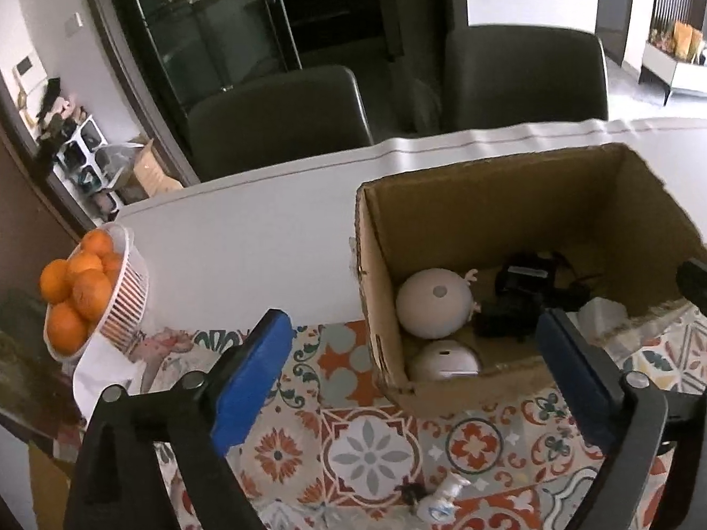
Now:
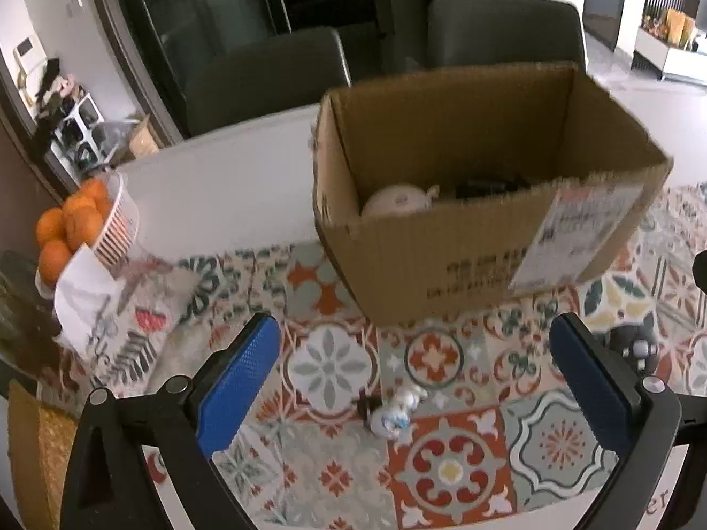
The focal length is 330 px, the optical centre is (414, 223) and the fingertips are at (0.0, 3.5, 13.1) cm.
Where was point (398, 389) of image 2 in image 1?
[444, 482]
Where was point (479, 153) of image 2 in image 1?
[519, 234]
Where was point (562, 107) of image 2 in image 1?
[605, 185]
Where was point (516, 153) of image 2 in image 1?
[556, 230]
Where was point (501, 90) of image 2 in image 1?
[548, 175]
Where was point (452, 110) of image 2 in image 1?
[495, 197]
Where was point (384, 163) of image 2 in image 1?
[420, 252]
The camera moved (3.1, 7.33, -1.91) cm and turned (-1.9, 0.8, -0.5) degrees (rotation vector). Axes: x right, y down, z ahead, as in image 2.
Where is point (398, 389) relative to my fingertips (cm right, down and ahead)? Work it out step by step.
Same point in image 1: (444, 482)
Lens distortion: too large to triangulate
Estimated depth ≈ 22.9 cm
Right of the camera ≈ -1.2 cm
Down from the camera ≈ 12.7 cm
From the fingertips = (right, down, depth) - fingertips = (-1.2, 12.7, 22.9) - (0.0, 3.5, 13.1) = (-1.2, 9.2, 9.8) cm
Between the fingers? no
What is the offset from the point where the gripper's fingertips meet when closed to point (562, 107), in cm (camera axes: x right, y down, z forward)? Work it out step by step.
Same point in image 1: (605, 185)
Lens distortion: too large to triangulate
Estimated depth ≈ 29.1 cm
Right of the camera ≈ 14.8 cm
Down from the camera ≈ -11.5 cm
From the fingertips = (right, down, depth) - fingertips = (14.8, -11.5, 29.1) - (0.0, 3.5, 13.1) = (14.8, -15.0, 16.0) cm
Between the fingers? no
